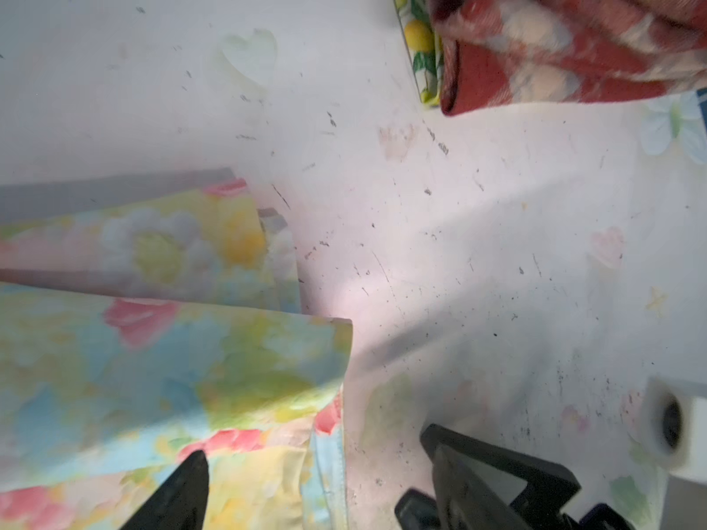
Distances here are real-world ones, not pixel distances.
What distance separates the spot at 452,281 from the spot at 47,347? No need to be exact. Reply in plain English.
That's roughly 21 cm.
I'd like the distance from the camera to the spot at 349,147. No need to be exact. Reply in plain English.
Maybe 18 cm.
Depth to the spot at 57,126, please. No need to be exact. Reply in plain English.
13 cm, roughly.
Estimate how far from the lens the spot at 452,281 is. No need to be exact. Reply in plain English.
Roughly 20 cm.
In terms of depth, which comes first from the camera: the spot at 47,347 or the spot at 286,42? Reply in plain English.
The spot at 47,347 is closer to the camera.
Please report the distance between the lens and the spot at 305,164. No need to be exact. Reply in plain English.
Close to 17 cm.
